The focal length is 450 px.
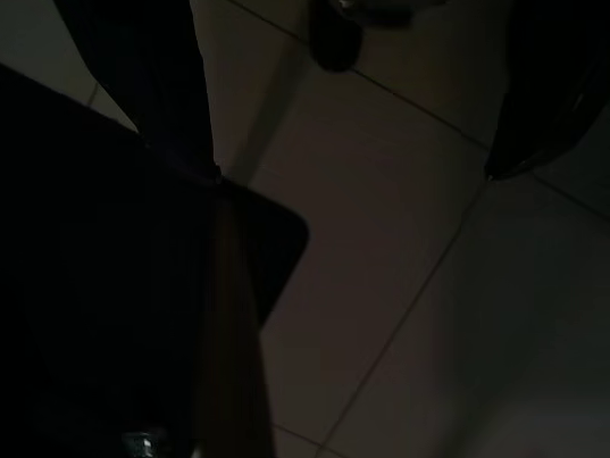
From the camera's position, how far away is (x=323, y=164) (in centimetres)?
67.1

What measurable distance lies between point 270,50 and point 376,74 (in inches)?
5.99

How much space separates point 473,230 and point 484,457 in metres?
0.449

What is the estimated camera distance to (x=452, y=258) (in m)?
0.709

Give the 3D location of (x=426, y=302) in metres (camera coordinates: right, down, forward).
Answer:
(0.200, 0.121, 0.735)

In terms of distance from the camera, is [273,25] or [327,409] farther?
[327,409]

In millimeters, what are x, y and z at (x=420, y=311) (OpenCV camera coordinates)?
(192, 137, 741)

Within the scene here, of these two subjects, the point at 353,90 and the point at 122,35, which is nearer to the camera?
the point at 122,35

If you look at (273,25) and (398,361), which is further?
(398,361)

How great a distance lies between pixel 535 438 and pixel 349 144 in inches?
25.47

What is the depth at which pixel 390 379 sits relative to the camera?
0.780 m

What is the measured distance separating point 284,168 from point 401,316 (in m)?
0.310

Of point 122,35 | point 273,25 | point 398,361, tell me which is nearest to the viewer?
point 122,35

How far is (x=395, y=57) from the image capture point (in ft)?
2.045

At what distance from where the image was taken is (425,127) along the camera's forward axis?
0.648 meters

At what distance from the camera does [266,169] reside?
67.9cm

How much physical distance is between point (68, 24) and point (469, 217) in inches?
26.89

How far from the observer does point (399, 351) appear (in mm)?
765

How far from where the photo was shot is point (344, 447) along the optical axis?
81.8 centimetres

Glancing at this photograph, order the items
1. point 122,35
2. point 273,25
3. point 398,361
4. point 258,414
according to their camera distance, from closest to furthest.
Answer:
point 122,35 → point 258,414 → point 273,25 → point 398,361

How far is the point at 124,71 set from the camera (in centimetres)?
7.3

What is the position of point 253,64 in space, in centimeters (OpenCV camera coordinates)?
(-7.2, -23.3, 63.7)

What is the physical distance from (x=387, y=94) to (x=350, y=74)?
0.061 m
